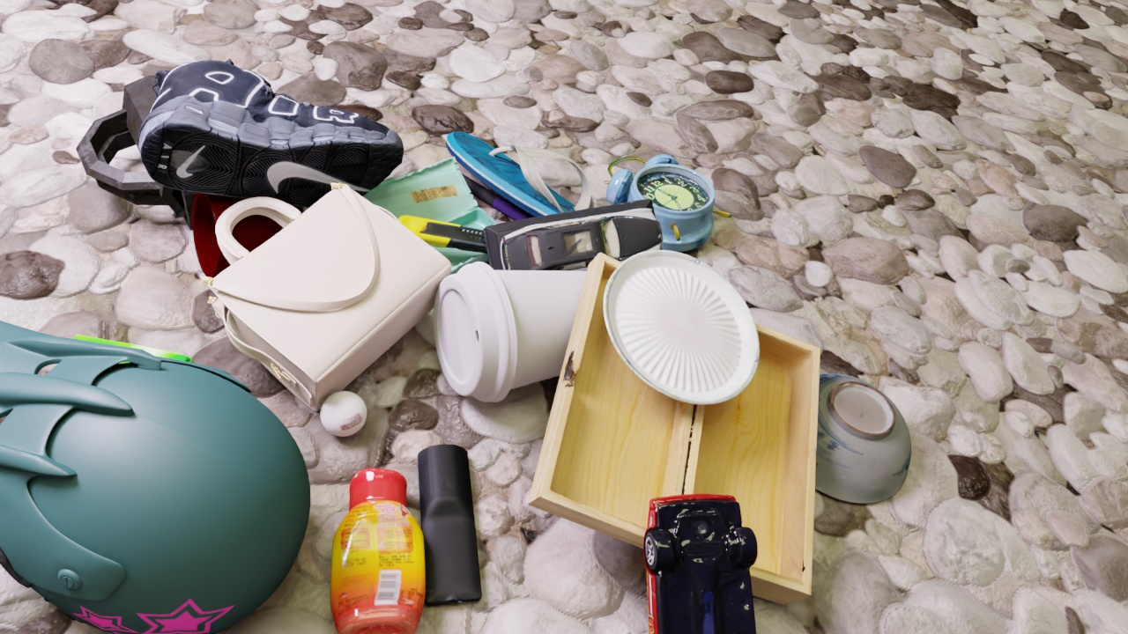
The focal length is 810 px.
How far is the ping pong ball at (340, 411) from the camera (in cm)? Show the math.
Opposite edges: (319, 414), (367, 414)
Actual size ≈ 4.3 cm
Apparent size = 367 - 319 = 48 px
Depth = focal length × actual size / apparent size = 810 × 4.3 / 48 = 72.6 cm
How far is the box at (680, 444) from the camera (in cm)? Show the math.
Opposite edges: (555, 388), (815, 495)
Actual size ≈ 25.0 cm
Apparent size = √((815 - 555)² + (495 - 388)²) = 281 px
Depth = focal length × actual size / apparent size = 810 × 25.0 / 281 = 72.1 cm
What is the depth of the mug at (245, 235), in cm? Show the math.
Opposite edges: (191, 228), (281, 228)
Actual size ≈ 9.2 cm
Apparent size = 281 - 191 = 90 px
Depth = focal length × actual size / apparent size = 810 × 9.2 / 90 = 82.8 cm
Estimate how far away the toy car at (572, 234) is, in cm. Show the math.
Opposite edges: (487, 255), (660, 225)
Actual size ≈ 18.4 cm
Apparent size = √((660 - 487)² + (255 - 225)²) = 176 px
Depth = focal length × actual size / apparent size = 810 × 18.4 / 176 = 84.7 cm
